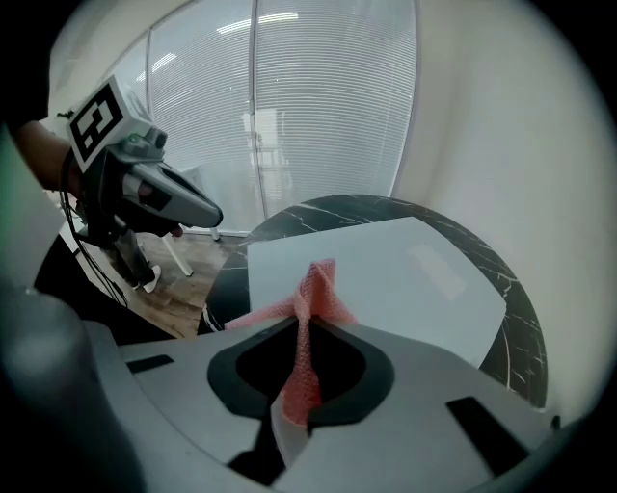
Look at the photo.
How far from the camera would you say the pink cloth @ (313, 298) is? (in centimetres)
Around 11.4 cm.
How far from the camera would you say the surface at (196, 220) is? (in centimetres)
Around 12.7 cm.
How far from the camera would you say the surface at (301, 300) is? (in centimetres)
Around 11.0 cm.
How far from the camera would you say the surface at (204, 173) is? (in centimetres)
Around 105.3 cm.
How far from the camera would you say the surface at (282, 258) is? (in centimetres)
Around 16.7 cm.
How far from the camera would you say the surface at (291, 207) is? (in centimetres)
Around 40.8 cm.
